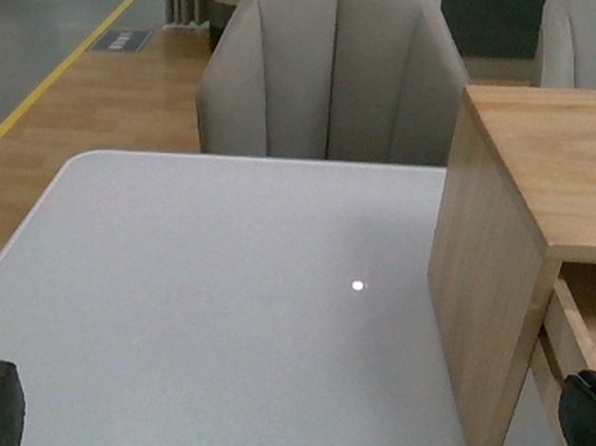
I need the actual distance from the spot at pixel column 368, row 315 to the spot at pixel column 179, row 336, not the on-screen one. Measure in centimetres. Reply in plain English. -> Roughly 18.7 centimetres.
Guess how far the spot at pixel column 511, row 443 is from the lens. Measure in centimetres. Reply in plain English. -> Maybe 48.1 centimetres.
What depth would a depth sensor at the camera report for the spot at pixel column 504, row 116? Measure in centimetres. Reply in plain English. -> Estimated at 56.0 centimetres.
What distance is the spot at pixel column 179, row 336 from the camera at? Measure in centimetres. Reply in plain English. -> I'd estimate 63.7 centimetres.
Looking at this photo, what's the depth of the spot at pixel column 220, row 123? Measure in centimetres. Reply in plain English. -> The spot at pixel column 220, row 123 sits about 106.0 centimetres away.
